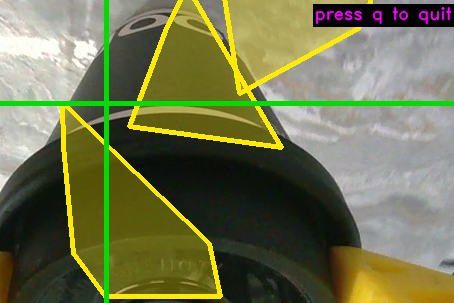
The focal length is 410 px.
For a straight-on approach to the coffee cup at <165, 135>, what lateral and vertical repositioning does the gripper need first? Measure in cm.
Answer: 0.1 cm to the left and 3.6 cm up
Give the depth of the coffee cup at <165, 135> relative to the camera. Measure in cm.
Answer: 7.6 cm
